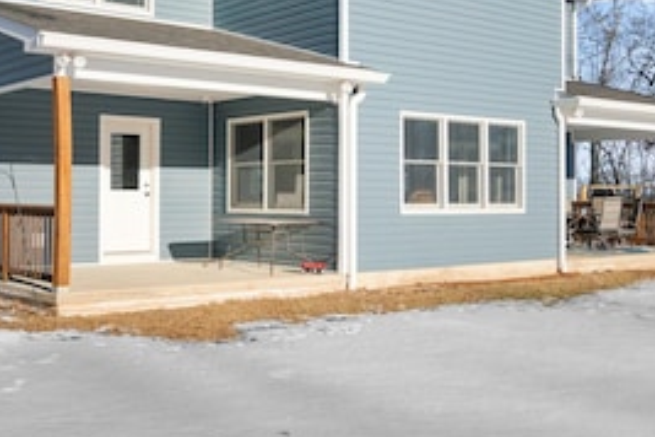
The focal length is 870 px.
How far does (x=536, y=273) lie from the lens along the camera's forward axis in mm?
14773

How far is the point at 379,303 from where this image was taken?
1101 centimetres

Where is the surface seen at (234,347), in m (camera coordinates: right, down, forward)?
(-0.87, 1.18, 7.94)

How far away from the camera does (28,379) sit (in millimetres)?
6367

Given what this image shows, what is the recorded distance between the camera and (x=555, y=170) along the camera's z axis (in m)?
15.1

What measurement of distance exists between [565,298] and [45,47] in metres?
7.57

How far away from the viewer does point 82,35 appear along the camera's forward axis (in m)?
9.14

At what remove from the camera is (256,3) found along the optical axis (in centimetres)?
1316

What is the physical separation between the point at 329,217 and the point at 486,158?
11.0 ft

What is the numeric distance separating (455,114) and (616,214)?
199 inches

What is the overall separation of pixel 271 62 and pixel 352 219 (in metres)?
2.51

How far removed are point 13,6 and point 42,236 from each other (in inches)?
142

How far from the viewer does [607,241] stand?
700 inches

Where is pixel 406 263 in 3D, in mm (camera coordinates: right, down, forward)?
(1096, 646, 12760)

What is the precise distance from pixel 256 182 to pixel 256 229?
0.70 metres

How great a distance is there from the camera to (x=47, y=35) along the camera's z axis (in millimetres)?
8774

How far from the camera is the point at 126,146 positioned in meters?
12.8

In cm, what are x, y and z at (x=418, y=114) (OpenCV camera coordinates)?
(130, -154, 1297)
